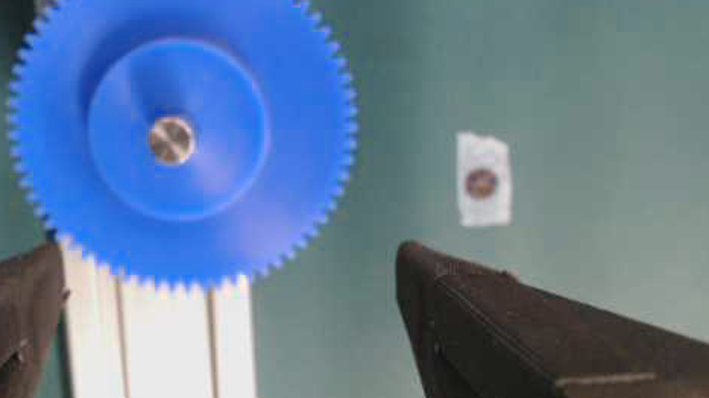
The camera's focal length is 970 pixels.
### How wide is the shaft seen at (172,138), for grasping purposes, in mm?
12

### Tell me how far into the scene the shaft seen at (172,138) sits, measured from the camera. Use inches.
9.9

